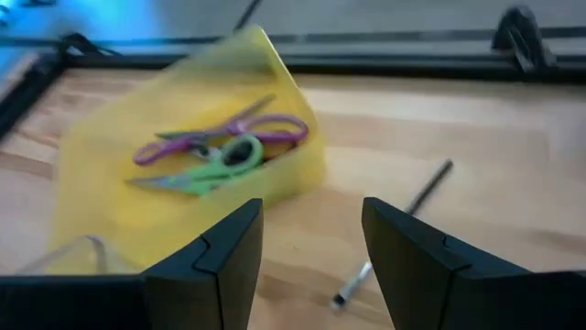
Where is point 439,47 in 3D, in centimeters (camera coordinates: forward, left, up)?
(31.8, -15.8, 12.5)

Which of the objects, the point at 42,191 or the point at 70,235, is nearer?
the point at 70,235

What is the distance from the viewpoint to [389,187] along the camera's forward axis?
26.2cm

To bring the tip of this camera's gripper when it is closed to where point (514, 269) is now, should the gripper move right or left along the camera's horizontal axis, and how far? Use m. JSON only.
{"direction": "right", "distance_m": 0.034}

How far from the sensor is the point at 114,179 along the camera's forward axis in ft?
1.194

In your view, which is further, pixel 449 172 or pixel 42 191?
pixel 42 191

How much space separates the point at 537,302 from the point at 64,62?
0.728 m

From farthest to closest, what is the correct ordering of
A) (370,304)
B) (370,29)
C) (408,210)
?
(370,29) > (408,210) > (370,304)

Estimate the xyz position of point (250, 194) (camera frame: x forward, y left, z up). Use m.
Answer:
(0.248, 0.035, -0.026)

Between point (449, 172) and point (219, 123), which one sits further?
point (219, 123)

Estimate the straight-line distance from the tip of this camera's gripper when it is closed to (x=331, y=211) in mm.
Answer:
161

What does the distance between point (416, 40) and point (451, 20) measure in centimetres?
8.4

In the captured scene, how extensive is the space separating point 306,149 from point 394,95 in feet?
0.470

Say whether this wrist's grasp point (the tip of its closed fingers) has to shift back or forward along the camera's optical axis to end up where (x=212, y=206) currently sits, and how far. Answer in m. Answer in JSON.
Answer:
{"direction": "forward", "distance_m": 0.132}

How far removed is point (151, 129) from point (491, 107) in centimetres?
38.9

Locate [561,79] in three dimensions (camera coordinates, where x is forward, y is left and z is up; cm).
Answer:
(26.0, -23.7, 7.4)

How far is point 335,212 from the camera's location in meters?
0.265

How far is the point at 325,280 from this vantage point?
0.238 metres

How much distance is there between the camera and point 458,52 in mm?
298

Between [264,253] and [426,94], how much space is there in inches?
8.79

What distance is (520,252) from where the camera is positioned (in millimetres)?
209

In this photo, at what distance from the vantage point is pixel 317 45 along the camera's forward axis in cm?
39.3

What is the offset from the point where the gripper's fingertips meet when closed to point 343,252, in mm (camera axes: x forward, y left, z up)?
(136, -32, -54)

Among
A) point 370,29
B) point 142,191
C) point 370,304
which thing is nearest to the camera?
point 370,304

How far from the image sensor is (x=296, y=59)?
378 millimetres

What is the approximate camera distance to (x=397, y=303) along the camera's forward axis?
0.264ft

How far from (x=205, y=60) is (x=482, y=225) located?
32.5 centimetres
